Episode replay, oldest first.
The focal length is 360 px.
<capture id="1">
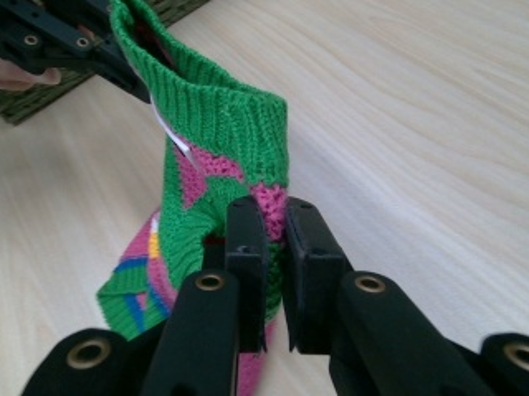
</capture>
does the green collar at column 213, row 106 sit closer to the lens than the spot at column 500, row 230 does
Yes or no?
Yes.
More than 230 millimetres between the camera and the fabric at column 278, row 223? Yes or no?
No.
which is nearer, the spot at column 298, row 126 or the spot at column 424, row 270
Looks like the spot at column 424, row 270.
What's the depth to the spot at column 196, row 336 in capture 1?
Maybe 54 millimetres.
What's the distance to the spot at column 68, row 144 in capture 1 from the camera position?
Roughly 310 millimetres.
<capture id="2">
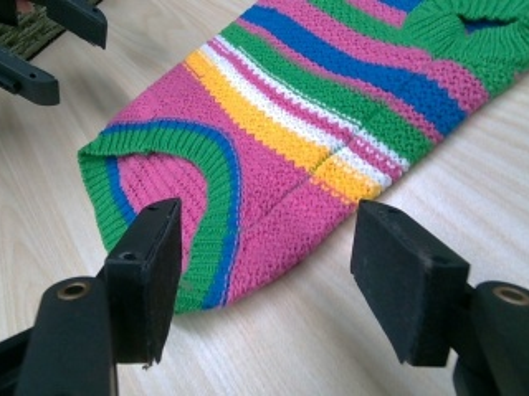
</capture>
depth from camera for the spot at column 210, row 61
About 232 millimetres.
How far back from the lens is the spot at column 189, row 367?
It's 153 millimetres away.
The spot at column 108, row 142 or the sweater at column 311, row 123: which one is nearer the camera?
It looks like the sweater at column 311, row 123 is nearer.
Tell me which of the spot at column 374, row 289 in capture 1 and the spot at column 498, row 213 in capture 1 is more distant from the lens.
The spot at column 498, row 213 in capture 1.
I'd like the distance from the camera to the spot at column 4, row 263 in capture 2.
The camera is 219 millimetres from the spot at column 4, row 263 in capture 2.
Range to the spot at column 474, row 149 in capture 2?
It's about 160 millimetres away.
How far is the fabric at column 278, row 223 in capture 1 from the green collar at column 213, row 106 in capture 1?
Best guess: 43 millimetres.
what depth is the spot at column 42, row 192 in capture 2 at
Roughly 240 millimetres from the viewpoint.
